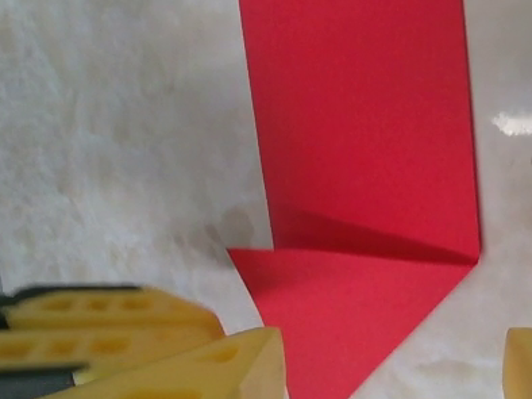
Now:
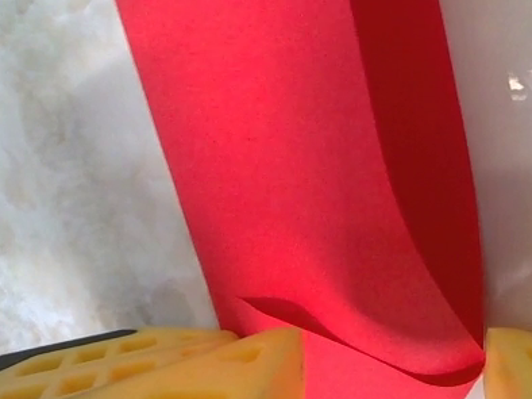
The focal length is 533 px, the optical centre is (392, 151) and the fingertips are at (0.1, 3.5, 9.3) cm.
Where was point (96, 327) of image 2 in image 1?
[168, 246]
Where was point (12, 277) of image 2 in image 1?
[103, 206]
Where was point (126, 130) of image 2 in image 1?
[226, 87]
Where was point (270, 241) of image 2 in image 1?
[325, 174]
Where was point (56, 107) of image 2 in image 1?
[171, 67]
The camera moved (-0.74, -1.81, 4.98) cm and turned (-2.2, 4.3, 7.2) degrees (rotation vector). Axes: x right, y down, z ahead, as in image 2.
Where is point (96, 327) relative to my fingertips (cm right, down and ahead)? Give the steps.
Match in image 1: (168, 246)
Lens distortion: small
With the camera's turn undone = (168, 246) rotated by (2.2, -4.3, -7.2) degrees = (134, 258)
Disparity in y = 258 - 327 = -69 px
Pixels from centre = 258 - 151 = 107 px
Depth = (focal length · move down - pixels from centre · move ahead) / disparity = (533 · (-1.81) - 107 · 4.98) / (-69) = (-964.73 - 532.86) / (-69) = -1497.59 / (-69) = 21.7 cm
Right of the camera ≈ -12.2 cm
Down from the camera ≈ 7.3 cm
From the fingertips = (right, down, depth) - fingertips = (-12.2, 7.3, 21.7) - (0.1, 3.5, 9.3) = (-12.3, 3.8, 12.4) cm
Between the fingers? no
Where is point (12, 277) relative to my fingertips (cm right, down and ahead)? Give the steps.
Match in image 1: (103, 206)
Lens distortion: small
With the camera's turn undone = (103, 206) rotated by (2.2, -4.3, -7.2) degrees = (59, 227)
Disparity in y = 227 - 277 = -50 px
Pixels from centre = 227 - 151 = 76 px
Depth = (focal length · move down - pixels from centre · move ahead) / disparity = (533 · (-1.81) - 76 · 4.98) / (-50) = (-964.73 - 378.48) / (-50) = -1343.21 / (-50) = 26.9 cm
Right of the camera ≈ -19.5 cm
Down from the camera ≈ 6.4 cm
From the fingertips = (right, down, depth) - fingertips = (-19.5, 6.4, 26.9) - (0.1, 3.5, 9.3) = (-19.6, 2.9, 17.6) cm
Between the fingers? no
